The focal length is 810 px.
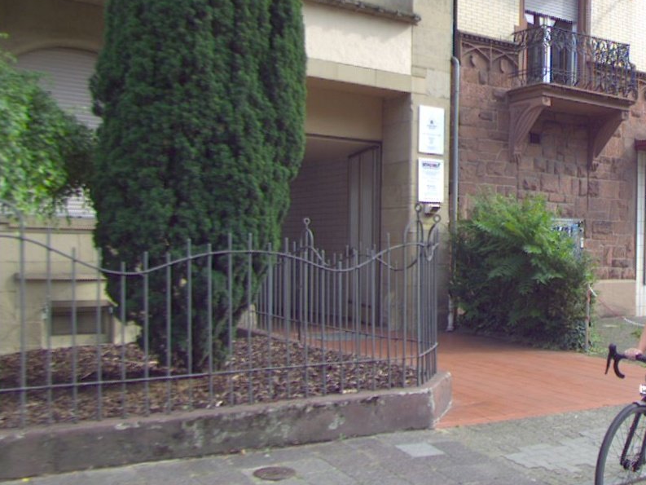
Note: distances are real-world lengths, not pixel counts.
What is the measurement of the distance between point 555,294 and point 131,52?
7.51 metres

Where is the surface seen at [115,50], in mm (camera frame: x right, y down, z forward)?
(-1503, -1370, 6483)

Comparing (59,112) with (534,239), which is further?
(534,239)

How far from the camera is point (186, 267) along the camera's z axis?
20.7 feet

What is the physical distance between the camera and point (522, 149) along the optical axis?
14.7 m

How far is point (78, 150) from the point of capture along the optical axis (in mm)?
7171

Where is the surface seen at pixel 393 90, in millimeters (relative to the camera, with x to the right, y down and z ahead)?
(1217, -2480, 13763)

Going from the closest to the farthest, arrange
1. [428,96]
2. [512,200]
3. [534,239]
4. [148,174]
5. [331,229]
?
1. [148,174]
2. [534,239]
3. [512,200]
4. [428,96]
5. [331,229]

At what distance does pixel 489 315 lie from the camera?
1281cm

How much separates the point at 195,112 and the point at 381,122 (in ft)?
27.0

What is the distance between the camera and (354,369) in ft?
24.1

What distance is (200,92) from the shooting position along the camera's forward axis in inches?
248

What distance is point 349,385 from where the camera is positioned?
659cm

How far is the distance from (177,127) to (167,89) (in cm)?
28

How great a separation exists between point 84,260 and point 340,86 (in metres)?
8.77

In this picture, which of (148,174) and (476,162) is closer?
(148,174)

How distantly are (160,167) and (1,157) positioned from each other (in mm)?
1017

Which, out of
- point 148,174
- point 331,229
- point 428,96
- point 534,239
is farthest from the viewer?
point 331,229

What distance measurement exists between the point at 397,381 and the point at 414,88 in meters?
7.63

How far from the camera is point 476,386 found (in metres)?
8.32

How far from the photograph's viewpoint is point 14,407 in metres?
5.98

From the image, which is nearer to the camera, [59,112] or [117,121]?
[117,121]

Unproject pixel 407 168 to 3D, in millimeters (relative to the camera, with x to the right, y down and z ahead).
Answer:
(1431, -1193, 13474)
